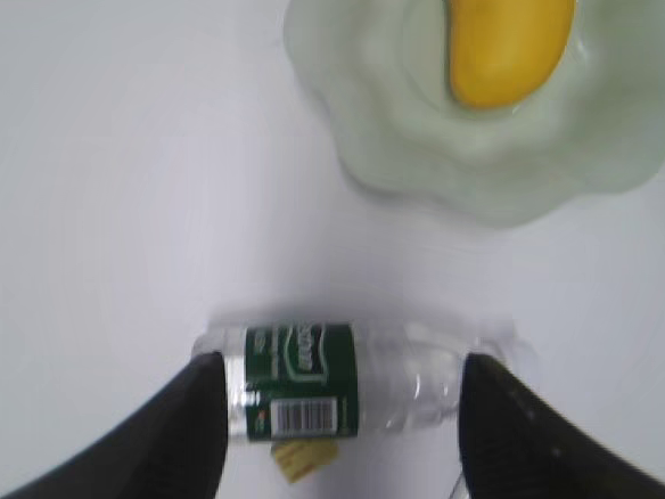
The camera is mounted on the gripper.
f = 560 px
Input: Distance of the bottle from the lens, in centimeters?
Output: 27.2 cm
Input: Along the direction of approach, how far does the mango lie ahead of the tips, in centimeters?
Output: 19.3 cm
Input: wrist view, how much up or down to line the jaws with the mango, in centimeters?
Output: 7.2 cm up
